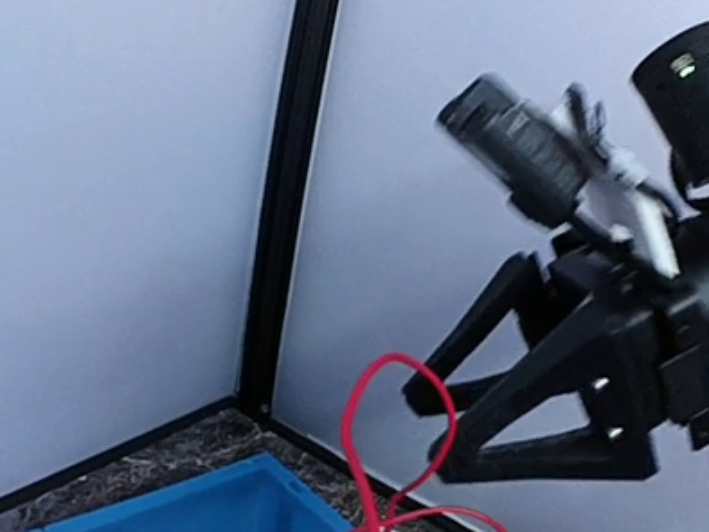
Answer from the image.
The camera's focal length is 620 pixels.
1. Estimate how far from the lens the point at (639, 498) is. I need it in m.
0.463
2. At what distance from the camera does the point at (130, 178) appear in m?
0.475
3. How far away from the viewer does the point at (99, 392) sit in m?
0.511
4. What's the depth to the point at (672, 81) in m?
0.224
